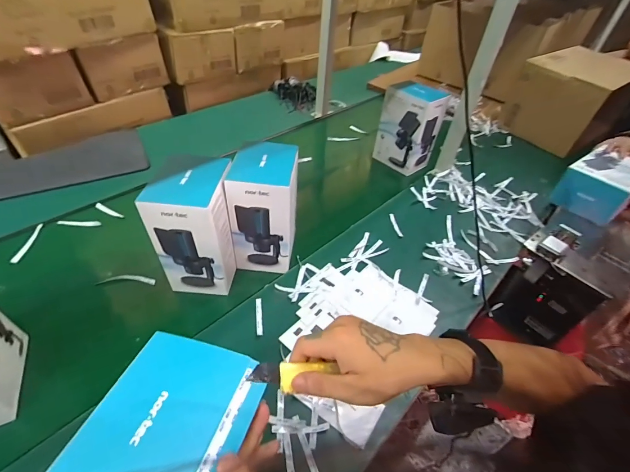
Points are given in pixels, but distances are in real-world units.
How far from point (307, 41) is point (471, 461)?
76.48 inches

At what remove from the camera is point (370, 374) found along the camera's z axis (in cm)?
28.0

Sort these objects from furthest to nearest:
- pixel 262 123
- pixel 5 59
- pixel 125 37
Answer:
1. pixel 262 123
2. pixel 125 37
3. pixel 5 59

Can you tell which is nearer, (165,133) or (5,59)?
(5,59)

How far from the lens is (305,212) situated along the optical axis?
1574 millimetres

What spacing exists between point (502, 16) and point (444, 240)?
1.720 ft

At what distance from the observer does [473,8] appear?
159.8 centimetres

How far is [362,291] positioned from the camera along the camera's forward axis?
663 millimetres

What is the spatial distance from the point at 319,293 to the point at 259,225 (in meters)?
0.19

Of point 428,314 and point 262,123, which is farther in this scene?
point 262,123

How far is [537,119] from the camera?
3.869 ft

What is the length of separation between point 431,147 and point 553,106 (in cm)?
44.9

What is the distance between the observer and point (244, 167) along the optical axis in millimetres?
593

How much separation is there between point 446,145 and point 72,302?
1068 millimetres

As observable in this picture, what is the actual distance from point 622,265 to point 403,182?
582mm

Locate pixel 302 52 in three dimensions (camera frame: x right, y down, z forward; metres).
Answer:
(-0.065, -0.961, 1.702)

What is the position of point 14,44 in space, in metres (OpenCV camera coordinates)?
(-0.801, -0.510, 0.881)

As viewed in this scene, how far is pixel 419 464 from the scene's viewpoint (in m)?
1.03

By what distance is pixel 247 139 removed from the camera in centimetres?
125.2

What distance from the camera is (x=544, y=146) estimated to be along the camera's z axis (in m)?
1.19

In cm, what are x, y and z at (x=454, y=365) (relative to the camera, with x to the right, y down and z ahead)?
(13.1, 12.2, 29.7)

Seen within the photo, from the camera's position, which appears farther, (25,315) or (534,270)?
(534,270)

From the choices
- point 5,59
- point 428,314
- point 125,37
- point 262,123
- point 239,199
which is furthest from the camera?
point 262,123
